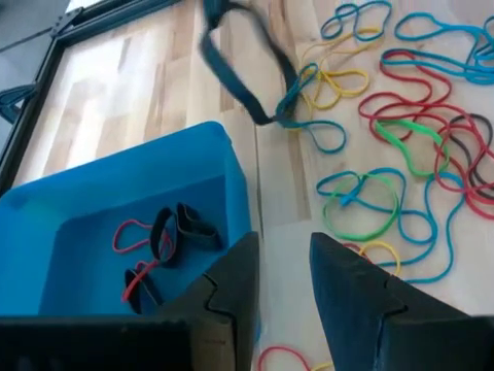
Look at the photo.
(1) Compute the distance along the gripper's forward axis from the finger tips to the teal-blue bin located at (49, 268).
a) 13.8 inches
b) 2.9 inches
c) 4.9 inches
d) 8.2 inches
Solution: d
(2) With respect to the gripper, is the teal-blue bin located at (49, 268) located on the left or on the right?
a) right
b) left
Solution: b
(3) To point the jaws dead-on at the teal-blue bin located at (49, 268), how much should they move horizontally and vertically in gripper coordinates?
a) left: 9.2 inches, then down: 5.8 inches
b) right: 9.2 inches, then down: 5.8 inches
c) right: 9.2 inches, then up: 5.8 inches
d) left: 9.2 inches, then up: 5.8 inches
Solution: a
